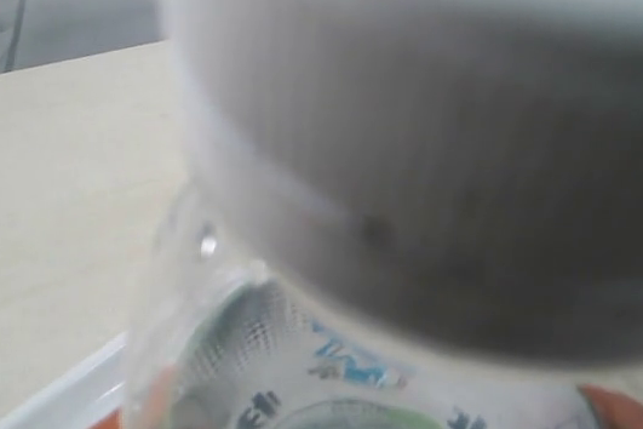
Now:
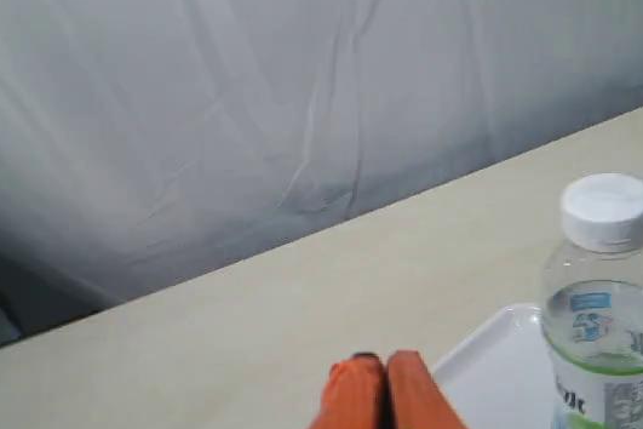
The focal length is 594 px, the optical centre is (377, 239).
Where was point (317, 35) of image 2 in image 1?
out of view
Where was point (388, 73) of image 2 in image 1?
out of view
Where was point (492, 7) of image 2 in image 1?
out of view
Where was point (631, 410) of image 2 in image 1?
out of view
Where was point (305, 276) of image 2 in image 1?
out of view
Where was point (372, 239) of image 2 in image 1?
[20, 105]
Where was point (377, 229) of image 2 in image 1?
[35, 89]
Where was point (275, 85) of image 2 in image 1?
out of view
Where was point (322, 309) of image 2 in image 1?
out of view
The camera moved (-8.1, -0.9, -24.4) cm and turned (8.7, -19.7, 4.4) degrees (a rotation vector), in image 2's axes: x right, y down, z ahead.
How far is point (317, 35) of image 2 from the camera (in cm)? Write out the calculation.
Same point in image 1: out of view, so can't triangulate
Depth ~ 66.7 cm
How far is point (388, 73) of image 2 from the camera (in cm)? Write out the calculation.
Same point in image 1: out of view, so can't triangulate
Depth ~ 72.1 cm
